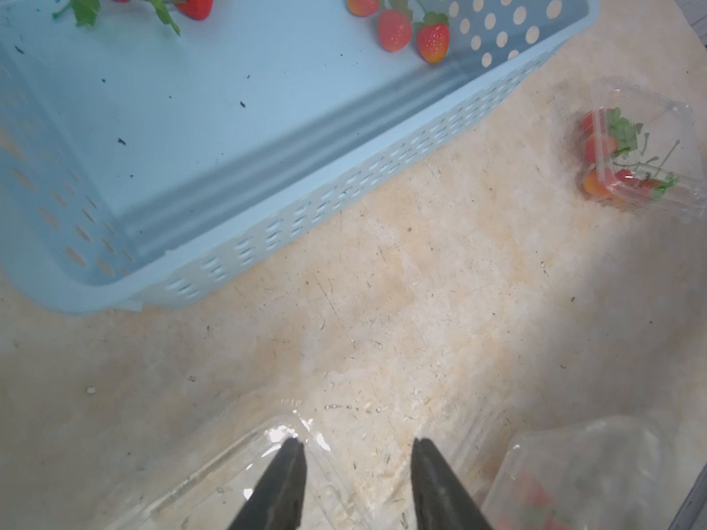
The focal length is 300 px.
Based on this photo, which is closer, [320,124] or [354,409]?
[354,409]

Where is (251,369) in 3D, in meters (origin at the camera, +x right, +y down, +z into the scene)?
(-0.056, 0.054, 0.160)

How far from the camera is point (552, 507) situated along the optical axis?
19.3cm

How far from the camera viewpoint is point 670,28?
1.180 ft

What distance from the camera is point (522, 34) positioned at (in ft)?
0.659

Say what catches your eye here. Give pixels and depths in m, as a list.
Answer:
- closed container [641, 152]: 0.241 m

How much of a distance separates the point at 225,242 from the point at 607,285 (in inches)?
11.51

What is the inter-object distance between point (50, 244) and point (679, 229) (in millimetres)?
443

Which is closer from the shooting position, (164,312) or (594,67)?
(164,312)

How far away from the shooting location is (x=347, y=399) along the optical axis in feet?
0.559

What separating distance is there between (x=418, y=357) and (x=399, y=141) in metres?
0.123

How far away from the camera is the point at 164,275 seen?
0.085 metres

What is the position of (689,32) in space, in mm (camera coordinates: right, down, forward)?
(398, -260, 371)

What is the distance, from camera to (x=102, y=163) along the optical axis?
15.7 cm

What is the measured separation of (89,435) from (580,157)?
1.264 feet

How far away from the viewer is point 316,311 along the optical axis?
0.577 feet

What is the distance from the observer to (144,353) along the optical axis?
5.81 inches

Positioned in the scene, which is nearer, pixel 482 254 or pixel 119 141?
pixel 119 141
